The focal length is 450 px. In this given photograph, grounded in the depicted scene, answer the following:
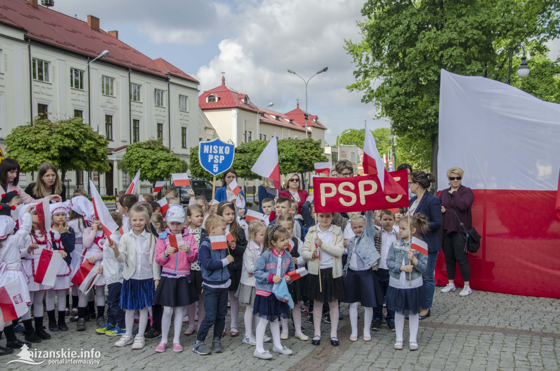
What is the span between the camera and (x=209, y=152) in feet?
28.5

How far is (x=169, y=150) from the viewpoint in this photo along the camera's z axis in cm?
3123

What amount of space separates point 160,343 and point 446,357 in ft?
9.74

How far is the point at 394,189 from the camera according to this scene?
4.84 meters

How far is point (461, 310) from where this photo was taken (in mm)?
6324

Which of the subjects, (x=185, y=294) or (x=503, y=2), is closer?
(x=185, y=294)

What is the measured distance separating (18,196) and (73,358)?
1918mm

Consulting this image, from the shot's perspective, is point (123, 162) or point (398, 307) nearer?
point (398, 307)

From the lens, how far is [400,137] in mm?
25453

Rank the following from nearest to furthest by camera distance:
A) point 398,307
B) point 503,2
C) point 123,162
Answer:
point 398,307 → point 503,2 → point 123,162

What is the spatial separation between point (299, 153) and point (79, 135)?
27019 mm

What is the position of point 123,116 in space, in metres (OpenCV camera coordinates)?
(-13.41, -5.94, 39.00)

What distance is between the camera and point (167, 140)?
44.0 metres

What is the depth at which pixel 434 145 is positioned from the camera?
23.0 m

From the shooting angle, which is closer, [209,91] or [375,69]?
[375,69]

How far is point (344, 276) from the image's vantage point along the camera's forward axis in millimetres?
5398

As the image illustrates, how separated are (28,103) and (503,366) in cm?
3311

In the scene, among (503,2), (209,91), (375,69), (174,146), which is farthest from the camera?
(209,91)

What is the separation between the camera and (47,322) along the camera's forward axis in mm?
5871

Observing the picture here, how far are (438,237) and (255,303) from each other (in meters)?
2.91

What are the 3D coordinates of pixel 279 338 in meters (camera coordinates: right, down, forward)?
(0.00, 1.62, 4.80)

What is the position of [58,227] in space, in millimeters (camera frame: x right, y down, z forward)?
(-2706, 518, 5555)

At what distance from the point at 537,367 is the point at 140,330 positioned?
403 cm
